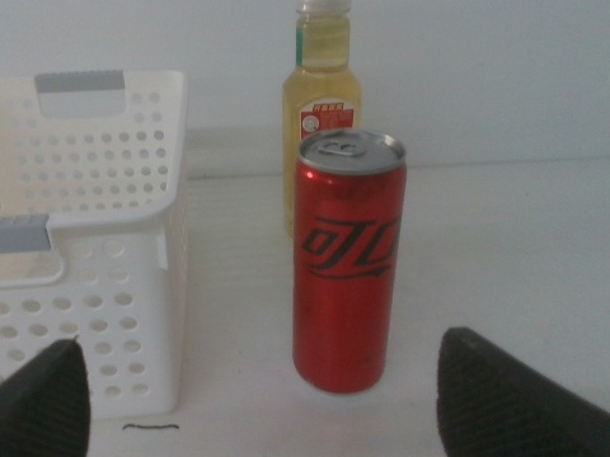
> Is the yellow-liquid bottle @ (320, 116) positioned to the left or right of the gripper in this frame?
Right, as far as I can tell.
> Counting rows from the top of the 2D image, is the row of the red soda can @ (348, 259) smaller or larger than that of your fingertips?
The row number is smaller for the red soda can @ (348, 259).
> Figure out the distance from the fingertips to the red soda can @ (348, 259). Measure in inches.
About 6.8 inches straight-line.
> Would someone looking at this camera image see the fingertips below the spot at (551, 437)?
No.
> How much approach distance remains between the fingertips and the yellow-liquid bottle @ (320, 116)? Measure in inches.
Approx. 13.2 inches.
